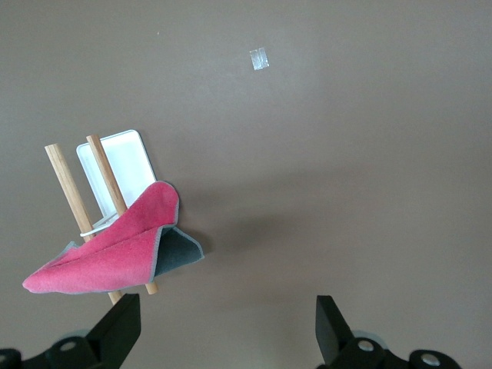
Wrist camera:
Q1. After going 9 cm forward, am I still short of the crimson-pink cloth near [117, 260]?
A1. yes

Q2. tcp to the small white tray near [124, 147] along the approach axis, how far
I need it in cm. Round it.
A2. 34 cm

Q3. Based on the wrist camera, what up or down move of the end effector aligns it with the small white tray in cm? Round it.
A3. up by 10 cm

Q4. left or right of the jaws: the crimson-pink cloth
A4. left

Q5. Where is the small white tray left-right relative to the gripper fingers, and how far in cm? Round it.
A5. left by 20 cm

